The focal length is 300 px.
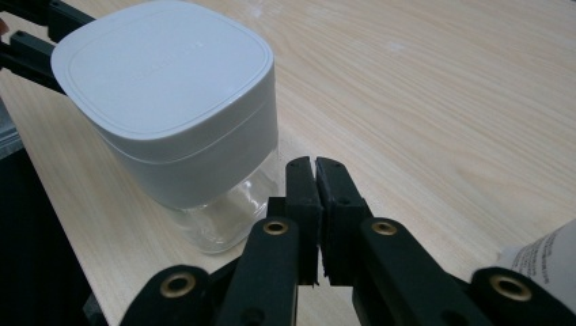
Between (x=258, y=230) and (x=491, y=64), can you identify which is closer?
(x=258, y=230)

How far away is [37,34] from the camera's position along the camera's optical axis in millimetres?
331

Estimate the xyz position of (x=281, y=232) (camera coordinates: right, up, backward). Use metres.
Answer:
(-0.001, -0.016, -0.069)

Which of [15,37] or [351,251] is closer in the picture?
[351,251]

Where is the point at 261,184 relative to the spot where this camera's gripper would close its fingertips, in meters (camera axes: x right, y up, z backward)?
(-0.027, -0.009, -0.101)

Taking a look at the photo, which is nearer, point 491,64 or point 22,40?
point 22,40

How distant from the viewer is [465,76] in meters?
0.29

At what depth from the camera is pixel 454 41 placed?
0.33 meters

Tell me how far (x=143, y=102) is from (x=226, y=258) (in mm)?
118

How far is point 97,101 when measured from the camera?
10.2 centimetres

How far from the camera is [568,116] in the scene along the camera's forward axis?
25.9cm

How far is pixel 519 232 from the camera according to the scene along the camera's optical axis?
7.71 inches

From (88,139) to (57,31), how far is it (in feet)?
0.33

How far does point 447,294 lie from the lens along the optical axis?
0.05 metres

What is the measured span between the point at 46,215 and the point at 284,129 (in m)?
0.25

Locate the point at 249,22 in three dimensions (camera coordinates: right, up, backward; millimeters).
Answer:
(-45, 165, -347)

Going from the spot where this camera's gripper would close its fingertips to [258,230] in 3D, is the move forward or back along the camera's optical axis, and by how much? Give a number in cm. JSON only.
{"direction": "back", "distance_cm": 4.2}

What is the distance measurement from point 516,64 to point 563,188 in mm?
152

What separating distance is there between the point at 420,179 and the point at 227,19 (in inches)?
6.76

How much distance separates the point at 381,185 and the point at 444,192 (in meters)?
0.05

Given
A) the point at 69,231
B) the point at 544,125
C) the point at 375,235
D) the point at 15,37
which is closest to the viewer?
the point at 375,235

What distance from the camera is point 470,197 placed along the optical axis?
211mm

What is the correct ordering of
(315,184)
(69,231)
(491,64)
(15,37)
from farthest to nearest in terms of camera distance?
1. (491,64)
2. (69,231)
3. (15,37)
4. (315,184)

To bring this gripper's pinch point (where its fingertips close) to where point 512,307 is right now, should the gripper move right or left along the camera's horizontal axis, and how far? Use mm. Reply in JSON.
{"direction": "right", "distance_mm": 30}

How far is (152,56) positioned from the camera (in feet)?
0.38

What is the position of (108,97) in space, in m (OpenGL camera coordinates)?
(-0.063, 0.023, -0.103)

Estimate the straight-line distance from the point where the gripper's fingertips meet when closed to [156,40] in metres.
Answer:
0.09
